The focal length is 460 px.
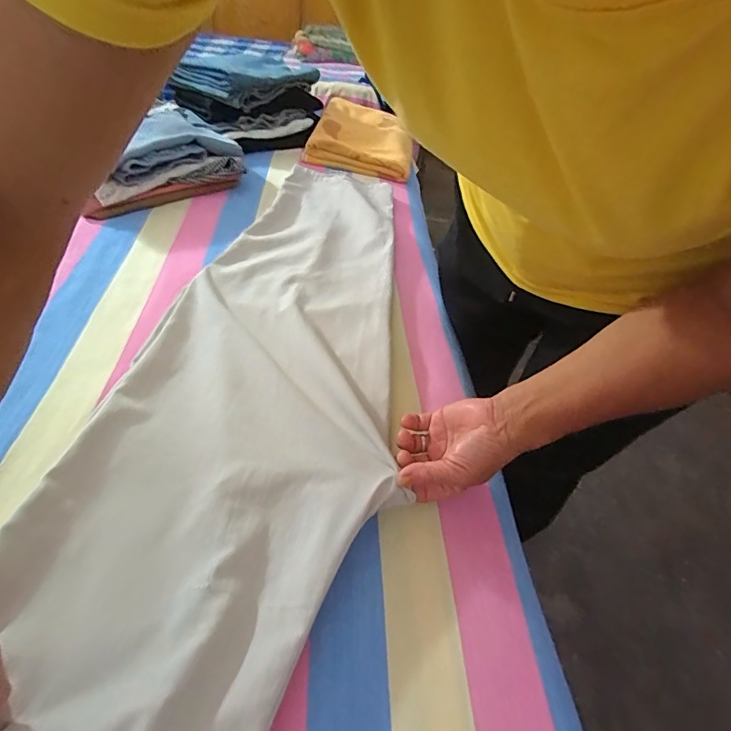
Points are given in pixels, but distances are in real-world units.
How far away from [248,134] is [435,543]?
855mm

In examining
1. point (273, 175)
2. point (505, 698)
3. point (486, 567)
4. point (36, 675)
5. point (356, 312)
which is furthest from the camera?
point (273, 175)

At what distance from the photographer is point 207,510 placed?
0.374m

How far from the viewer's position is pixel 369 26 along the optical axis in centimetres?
21.5

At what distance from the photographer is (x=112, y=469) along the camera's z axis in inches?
15.56

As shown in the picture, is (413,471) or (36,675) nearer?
(36,675)

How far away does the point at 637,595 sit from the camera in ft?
3.002

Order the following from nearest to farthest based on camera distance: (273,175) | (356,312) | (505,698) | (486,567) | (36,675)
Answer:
(36,675) < (505,698) < (486,567) < (356,312) < (273,175)

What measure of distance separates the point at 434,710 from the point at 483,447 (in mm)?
185

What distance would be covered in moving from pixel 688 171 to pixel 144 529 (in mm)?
407

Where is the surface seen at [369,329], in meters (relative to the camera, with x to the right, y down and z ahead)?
(0.005, -0.043, 0.556)

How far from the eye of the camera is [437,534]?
0.400 meters

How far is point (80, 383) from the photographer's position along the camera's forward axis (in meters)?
0.472

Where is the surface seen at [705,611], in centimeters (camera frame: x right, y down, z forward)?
(69.1, 50.1, 93.4)

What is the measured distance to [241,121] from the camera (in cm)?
89.8

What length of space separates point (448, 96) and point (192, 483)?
345 millimetres

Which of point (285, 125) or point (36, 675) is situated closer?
point (36, 675)

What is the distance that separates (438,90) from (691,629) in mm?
1116

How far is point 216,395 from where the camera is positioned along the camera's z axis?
467mm

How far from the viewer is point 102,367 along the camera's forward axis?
0.494 metres

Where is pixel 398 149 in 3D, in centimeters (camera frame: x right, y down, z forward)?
(6.8, -44.0, 93.7)

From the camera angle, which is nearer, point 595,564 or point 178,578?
point 178,578

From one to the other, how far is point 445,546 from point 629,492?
2.688ft
